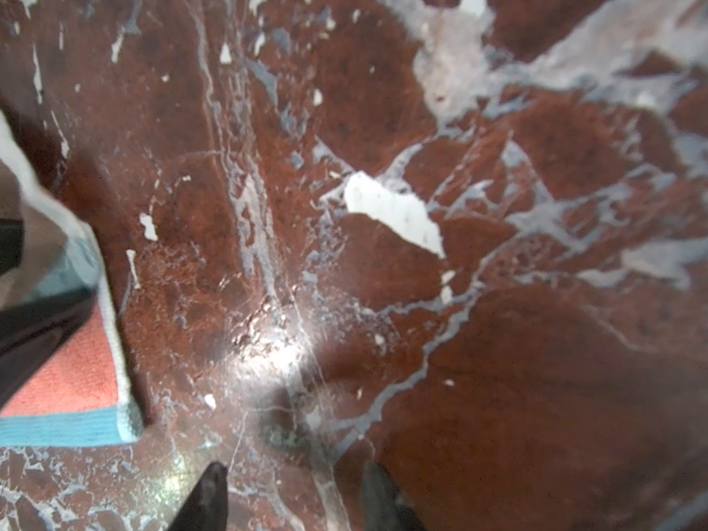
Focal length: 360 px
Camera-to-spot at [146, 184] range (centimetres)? 10.2
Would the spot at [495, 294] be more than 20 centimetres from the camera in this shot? No.
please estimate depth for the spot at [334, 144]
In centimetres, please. 9.0
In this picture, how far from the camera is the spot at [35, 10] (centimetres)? 10.0
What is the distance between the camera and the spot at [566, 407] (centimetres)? 8.9
